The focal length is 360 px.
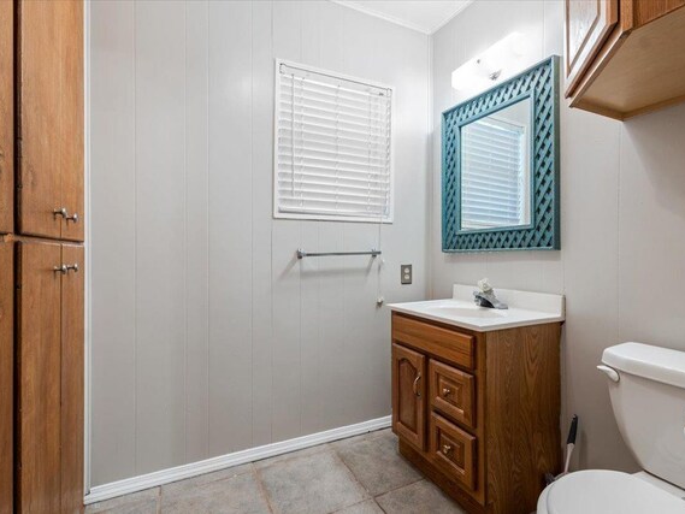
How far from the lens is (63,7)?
1063mm

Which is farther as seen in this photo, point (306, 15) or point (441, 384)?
point (306, 15)

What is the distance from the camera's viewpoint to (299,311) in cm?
198

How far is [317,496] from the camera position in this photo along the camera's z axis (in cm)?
157

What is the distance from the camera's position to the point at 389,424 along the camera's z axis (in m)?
2.22

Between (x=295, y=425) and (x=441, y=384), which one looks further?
(x=295, y=425)

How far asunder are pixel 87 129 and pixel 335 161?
1173mm

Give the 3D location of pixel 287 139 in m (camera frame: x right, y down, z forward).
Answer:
(-0.30, -0.64, 1.94)

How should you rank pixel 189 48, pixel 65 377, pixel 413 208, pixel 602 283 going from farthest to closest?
1. pixel 413 208
2. pixel 189 48
3. pixel 602 283
4. pixel 65 377

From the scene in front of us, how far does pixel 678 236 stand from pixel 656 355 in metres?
0.40

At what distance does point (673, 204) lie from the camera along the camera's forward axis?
1204 millimetres

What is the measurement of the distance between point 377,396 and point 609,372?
4.32 feet

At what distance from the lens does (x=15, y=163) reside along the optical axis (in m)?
0.76

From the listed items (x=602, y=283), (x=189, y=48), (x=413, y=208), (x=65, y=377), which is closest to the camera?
(x=65, y=377)

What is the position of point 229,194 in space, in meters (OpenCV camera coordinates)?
(-0.57, -0.31, 1.81)

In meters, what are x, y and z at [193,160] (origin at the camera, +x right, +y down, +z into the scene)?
(-0.72, -0.46, 1.74)

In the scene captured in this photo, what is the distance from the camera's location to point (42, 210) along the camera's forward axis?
35.7 inches

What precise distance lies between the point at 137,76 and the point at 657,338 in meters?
2.33

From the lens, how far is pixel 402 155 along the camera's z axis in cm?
226

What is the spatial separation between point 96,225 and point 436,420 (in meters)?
1.71

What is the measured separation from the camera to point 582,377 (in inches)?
57.7

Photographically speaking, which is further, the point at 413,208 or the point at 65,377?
the point at 413,208

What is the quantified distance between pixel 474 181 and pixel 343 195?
2.42ft
